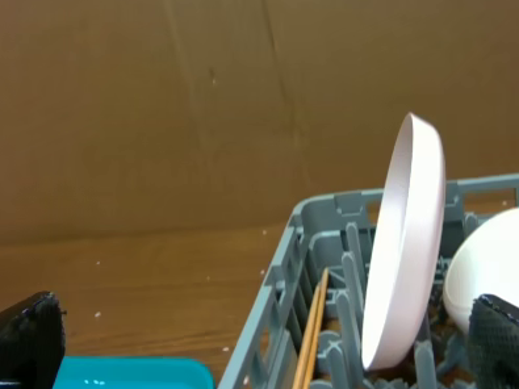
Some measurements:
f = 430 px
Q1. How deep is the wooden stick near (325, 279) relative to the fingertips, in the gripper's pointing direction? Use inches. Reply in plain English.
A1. Along where the gripper points, the separation between its tips and the wooden stick near (325, 279) is 11.4 inches.

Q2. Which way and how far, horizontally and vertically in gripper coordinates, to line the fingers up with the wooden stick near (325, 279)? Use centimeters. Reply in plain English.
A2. To center the wooden stick near (325, 279) on the tool axis, the gripper moves 6.3 centimeters to the right and 23.3 centimeters down.

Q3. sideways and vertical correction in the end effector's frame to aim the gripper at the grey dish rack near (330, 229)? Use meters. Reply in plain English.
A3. In the gripper's frame, pointing the fingers straight at the grey dish rack near (330, 229) calls for a shift of 0.071 meters to the right and 0.196 meters down.

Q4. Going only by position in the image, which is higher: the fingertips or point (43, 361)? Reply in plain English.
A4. In the image, the fingertips appear higher than point (43, 361).

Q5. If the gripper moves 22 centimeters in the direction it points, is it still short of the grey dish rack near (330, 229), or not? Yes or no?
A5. yes

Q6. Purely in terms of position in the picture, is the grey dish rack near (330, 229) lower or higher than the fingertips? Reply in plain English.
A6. The grey dish rack near (330, 229) is higher in the picture.

